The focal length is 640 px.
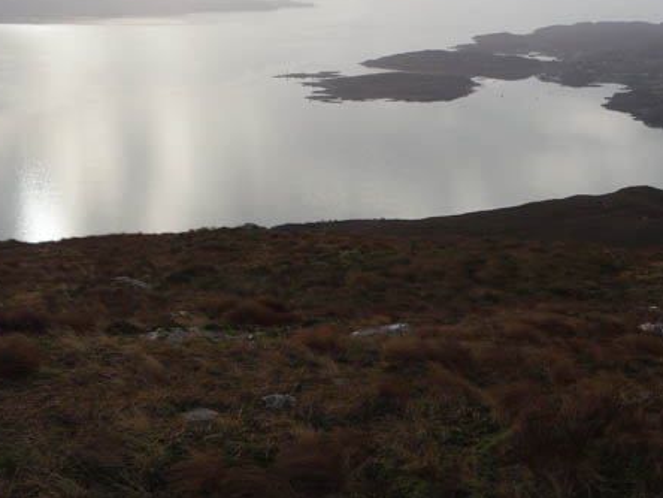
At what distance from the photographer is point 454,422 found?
7.64m

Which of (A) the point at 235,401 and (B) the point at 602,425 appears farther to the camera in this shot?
(A) the point at 235,401

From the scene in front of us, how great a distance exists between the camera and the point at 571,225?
53.3m

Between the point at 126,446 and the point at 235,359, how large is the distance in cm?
360

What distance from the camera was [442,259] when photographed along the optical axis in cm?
2543

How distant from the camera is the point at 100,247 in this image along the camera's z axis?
29528mm

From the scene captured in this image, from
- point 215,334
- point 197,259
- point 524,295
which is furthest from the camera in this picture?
point 197,259

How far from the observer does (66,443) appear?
7.06 meters

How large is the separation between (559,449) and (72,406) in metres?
5.64

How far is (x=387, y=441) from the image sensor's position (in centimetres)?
702

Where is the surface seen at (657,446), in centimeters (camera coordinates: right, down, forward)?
(333, 200, 661)

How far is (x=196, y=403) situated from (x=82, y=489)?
2424mm

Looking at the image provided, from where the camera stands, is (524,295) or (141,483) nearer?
(141,483)

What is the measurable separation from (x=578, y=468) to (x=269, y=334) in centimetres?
783

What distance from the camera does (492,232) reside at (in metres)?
54.0

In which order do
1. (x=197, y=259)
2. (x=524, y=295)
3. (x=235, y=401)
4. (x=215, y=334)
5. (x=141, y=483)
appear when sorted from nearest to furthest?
(x=141, y=483), (x=235, y=401), (x=215, y=334), (x=524, y=295), (x=197, y=259)

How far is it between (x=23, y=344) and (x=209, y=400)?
10.8 ft

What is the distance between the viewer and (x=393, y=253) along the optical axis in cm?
2639

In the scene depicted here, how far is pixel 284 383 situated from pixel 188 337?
3551mm

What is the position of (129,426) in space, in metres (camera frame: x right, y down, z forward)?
(-2.22, 1.94, 7.45)

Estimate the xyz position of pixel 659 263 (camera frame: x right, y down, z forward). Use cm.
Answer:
(1418, 64, 2728)

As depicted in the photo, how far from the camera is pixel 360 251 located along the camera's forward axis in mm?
26559
